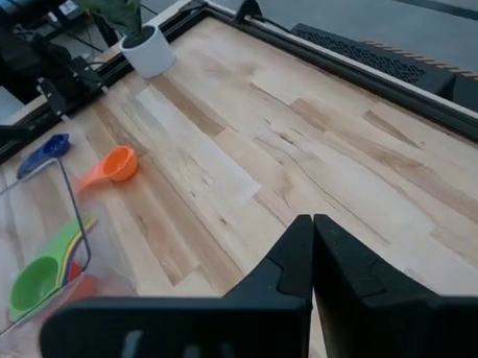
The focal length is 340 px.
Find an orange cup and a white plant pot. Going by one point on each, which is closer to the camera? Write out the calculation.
Orange cup: pixel (116, 168), depth: about 59.4 cm
White plant pot: pixel (151, 56), depth: about 74.0 cm
Depths: 59.4 < 74.0
Answer: orange cup
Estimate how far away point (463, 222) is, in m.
0.382
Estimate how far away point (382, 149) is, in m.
0.472
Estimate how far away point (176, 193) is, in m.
0.536
